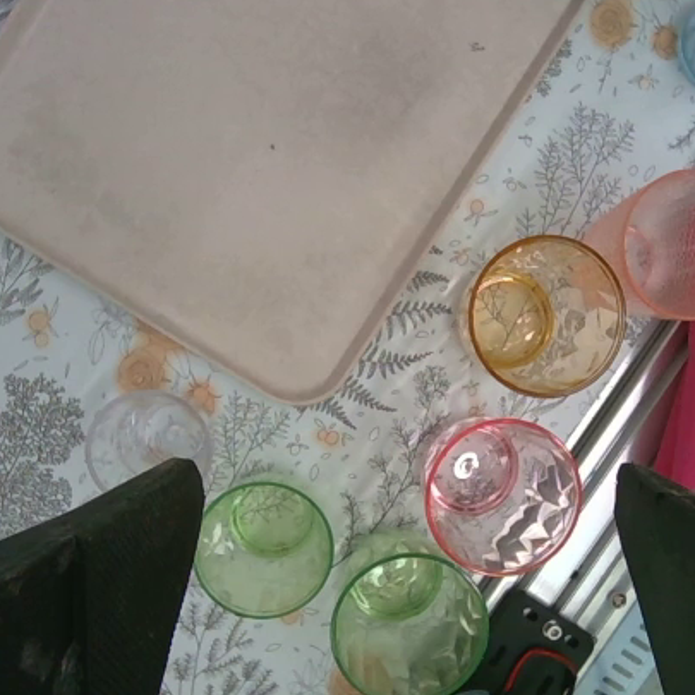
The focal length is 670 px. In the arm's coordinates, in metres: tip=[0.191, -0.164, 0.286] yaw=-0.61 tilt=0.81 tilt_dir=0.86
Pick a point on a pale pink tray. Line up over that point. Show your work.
Pale pink tray: at (241, 153)
Spot straight below the gripper: (363, 393)
Gap right in the picture: about -0.073 m
Gap up in the picture: about 0.147 m
Picture right, in the arm's axes = (cos(yaw), sin(yaw)) = (cos(-0.61), sin(-0.61)) = (0.820, -0.573)
Picture up, in the arm's axes = (-sin(yaw), cos(yaw)) = (0.573, 0.820)
Move = gap right * picture right + gap up * picture up = -0.073 * (0.820, -0.573) + 0.147 * (0.573, 0.820) = (0.024, 0.162) m
Target = tip + move = (0.191, -0.164) + (0.024, 0.162) = (0.215, -0.002) m
Distance to move = sqrt(0.024^2 + 0.162^2) = 0.164 m
Already lined up (within 0.02 m)? 0.164 >= 0.02, so no
